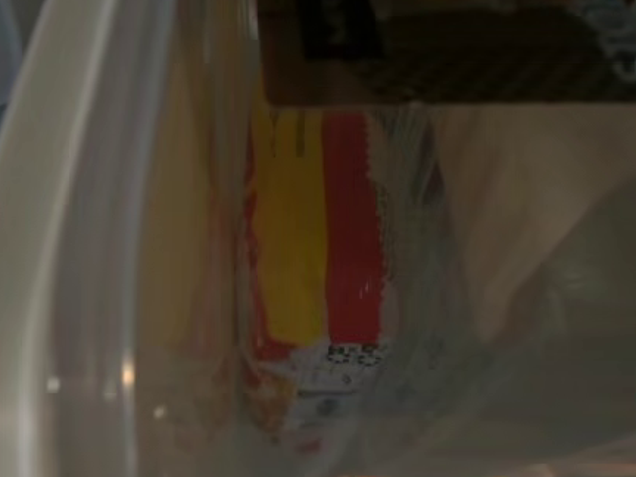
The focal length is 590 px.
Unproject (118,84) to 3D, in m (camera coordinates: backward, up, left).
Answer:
(-0.046, 0.012, 0.016)

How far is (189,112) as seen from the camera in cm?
7.1

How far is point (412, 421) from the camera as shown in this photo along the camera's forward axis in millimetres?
73

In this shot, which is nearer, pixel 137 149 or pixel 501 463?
pixel 137 149

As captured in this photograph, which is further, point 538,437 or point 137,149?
point 538,437

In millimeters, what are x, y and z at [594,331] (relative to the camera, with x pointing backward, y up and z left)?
(-80, -13, -36)

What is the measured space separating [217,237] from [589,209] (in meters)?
0.052

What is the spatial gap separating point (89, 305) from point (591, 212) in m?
0.071

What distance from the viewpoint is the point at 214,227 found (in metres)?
0.078

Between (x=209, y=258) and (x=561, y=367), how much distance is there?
4.7 cm

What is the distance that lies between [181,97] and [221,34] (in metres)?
0.023

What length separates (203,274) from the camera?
0.227 feet

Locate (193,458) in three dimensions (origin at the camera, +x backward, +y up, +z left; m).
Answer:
(-0.058, -0.023, 0.013)

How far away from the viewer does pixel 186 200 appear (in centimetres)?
6.5

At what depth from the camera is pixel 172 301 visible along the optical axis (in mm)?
55

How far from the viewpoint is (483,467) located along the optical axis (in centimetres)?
6.9

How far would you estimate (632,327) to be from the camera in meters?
0.082

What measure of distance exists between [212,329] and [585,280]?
1.98 inches

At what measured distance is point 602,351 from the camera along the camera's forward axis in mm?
80

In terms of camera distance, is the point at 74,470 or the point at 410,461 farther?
the point at 410,461
